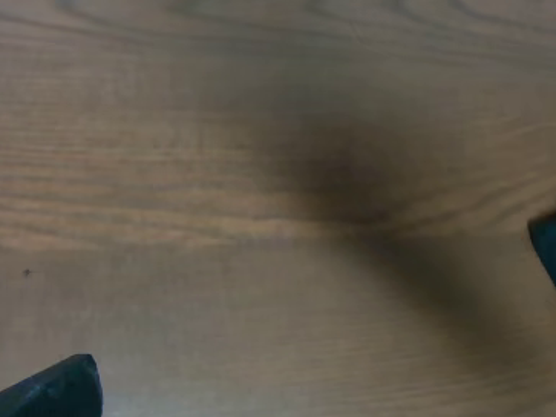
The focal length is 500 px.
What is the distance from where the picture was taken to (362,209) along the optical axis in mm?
458

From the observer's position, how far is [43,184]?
44.2 cm

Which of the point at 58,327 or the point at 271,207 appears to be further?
the point at 271,207

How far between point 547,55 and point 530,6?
2.74 inches

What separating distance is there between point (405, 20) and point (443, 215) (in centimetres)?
22.7

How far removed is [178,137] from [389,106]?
0.685ft

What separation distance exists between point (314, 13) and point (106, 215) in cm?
29.4

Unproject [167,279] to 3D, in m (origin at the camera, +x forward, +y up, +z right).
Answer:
(0.423, -0.059, -0.088)

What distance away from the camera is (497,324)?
1.410ft

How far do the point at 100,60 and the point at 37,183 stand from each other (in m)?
0.129

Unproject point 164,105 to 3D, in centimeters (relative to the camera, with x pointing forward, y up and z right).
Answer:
(47.7, 9.5, -10.2)

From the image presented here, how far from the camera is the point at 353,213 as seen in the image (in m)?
0.455

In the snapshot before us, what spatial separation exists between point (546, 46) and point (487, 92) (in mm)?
111

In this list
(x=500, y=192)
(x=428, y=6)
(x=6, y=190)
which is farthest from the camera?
(x=428, y=6)

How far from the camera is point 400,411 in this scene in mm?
399

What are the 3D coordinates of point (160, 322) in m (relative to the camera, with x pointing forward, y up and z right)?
(0.410, -0.091, -0.092)

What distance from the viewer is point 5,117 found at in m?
0.460

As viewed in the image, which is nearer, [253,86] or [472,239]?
[472,239]

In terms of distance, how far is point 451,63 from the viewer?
0.524m

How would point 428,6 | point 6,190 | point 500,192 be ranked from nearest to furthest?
point 6,190
point 500,192
point 428,6

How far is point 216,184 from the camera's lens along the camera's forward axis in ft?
1.491

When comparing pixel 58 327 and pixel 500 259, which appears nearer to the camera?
pixel 58 327

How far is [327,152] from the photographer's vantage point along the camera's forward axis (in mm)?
475
